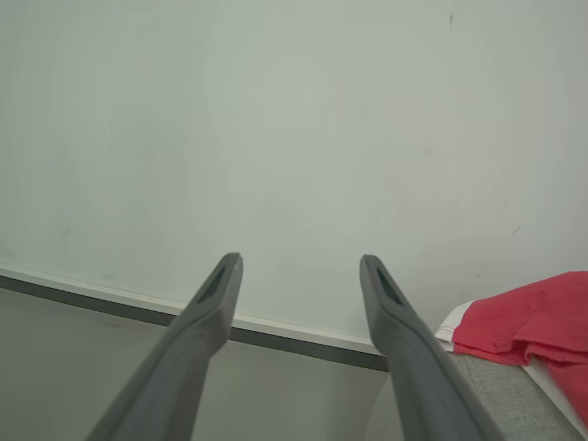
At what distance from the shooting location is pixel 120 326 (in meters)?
0.630

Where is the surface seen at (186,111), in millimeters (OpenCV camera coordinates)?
(-160, -163, 462)

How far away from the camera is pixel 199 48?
426 millimetres

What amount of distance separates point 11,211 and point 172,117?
1.421 ft

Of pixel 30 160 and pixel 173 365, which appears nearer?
pixel 173 365

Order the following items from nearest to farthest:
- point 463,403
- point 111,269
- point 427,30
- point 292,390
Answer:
point 463,403
point 427,30
point 292,390
point 111,269

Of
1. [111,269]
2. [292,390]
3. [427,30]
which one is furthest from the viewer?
[111,269]

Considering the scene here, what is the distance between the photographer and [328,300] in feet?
1.789

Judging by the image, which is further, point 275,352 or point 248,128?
point 275,352

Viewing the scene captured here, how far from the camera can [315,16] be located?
38.7 cm

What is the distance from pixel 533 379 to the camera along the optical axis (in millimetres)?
187

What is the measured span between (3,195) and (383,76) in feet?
2.400

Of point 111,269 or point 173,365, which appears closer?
point 173,365

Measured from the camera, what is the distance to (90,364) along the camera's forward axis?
53.7 cm

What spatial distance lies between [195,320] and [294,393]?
53.4cm

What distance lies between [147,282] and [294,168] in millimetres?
391

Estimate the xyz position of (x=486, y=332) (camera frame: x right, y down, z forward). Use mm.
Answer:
(159, 92, 232)

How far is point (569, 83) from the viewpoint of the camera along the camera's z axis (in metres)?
0.356

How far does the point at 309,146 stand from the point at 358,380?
45.1 cm

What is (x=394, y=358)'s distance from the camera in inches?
2.92

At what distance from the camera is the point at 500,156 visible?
1.321 feet

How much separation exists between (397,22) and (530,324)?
36.3 centimetres

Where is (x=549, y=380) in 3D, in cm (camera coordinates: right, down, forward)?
(16.8, 10.4, 17.6)
